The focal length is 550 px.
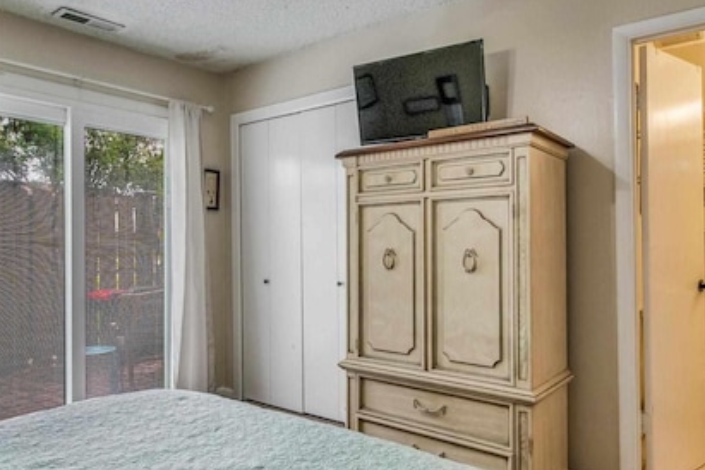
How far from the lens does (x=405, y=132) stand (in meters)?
3.12

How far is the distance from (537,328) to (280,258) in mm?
2108

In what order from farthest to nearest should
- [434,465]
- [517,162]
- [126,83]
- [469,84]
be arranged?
[126,83] → [469,84] → [517,162] → [434,465]

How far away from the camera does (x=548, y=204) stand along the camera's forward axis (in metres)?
2.49

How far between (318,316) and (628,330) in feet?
6.34

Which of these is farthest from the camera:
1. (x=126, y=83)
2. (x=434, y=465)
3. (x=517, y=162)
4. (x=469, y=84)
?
(x=126, y=83)

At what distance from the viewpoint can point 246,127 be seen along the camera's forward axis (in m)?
4.21

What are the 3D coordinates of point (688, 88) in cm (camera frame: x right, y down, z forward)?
(178, -77, 299)

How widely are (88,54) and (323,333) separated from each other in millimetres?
2324

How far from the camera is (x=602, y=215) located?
263 centimetres

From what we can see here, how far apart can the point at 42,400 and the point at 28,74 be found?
1891 mm

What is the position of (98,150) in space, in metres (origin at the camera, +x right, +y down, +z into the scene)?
(-1.61, -0.53, 3.52)

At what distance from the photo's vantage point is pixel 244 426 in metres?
1.72

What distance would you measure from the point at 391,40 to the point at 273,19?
71 cm

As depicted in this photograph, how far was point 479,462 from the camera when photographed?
7.76 ft

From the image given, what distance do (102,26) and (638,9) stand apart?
290cm

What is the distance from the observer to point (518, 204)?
2.33 metres

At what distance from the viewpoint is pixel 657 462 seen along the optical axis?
8.55 ft

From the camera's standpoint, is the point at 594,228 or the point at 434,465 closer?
the point at 434,465

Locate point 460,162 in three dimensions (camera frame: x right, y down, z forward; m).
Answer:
(0.48, -0.32, 2.49)

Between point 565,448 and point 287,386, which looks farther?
point 287,386

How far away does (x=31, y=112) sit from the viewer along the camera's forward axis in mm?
3227

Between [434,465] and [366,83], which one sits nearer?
[434,465]
